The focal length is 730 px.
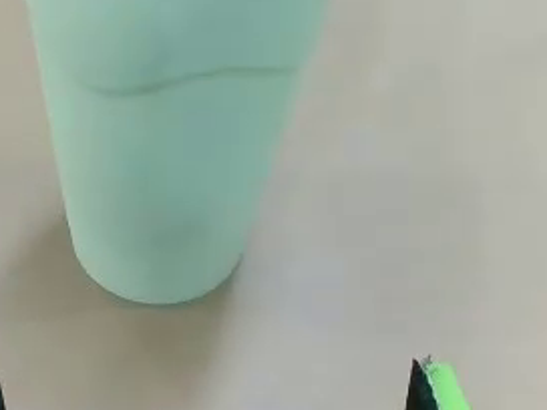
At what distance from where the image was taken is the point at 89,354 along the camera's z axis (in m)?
0.240

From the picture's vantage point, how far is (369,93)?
0.348 metres

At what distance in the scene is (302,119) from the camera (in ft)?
1.081

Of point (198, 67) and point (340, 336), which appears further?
point (340, 336)

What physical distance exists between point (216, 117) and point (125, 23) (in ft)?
0.124

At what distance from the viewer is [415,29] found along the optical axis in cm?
38.7

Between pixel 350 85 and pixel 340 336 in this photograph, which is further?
pixel 350 85

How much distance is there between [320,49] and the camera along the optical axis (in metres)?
0.363

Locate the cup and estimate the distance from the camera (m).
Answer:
(181, 41), 0.153 m

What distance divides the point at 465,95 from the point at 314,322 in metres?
0.159

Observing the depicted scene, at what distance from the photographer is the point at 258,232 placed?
28.6 cm

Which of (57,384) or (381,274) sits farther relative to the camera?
(381,274)

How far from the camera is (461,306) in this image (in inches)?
10.99

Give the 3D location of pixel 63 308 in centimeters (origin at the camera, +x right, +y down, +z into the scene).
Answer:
(-7.4, 3.7, 25.0)

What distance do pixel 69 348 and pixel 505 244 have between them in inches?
7.20

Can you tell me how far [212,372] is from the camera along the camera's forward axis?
0.245 meters

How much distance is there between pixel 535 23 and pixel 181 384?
0.307 metres

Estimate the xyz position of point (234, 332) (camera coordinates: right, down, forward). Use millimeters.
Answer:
(-13, 45, 256)
